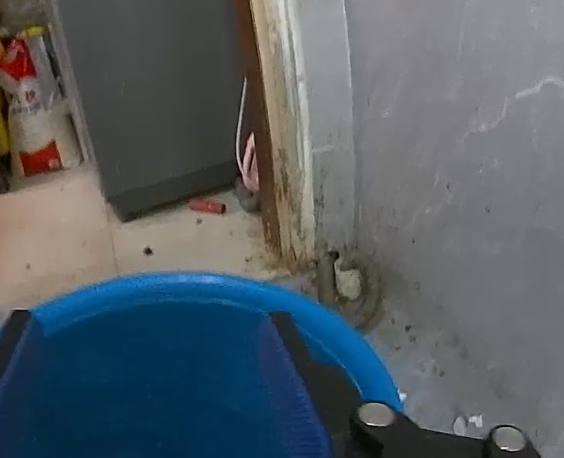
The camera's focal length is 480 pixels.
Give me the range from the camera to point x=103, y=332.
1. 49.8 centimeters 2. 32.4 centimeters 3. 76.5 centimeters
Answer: 2.
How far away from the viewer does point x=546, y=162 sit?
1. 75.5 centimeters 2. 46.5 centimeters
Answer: 2.
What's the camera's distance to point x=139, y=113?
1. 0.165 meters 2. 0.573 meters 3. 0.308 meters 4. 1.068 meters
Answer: 4.
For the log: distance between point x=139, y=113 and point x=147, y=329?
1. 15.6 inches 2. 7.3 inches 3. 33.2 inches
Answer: 3.
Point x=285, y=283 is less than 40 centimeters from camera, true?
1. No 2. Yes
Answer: 1.
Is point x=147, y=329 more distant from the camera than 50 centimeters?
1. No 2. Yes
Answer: 1.
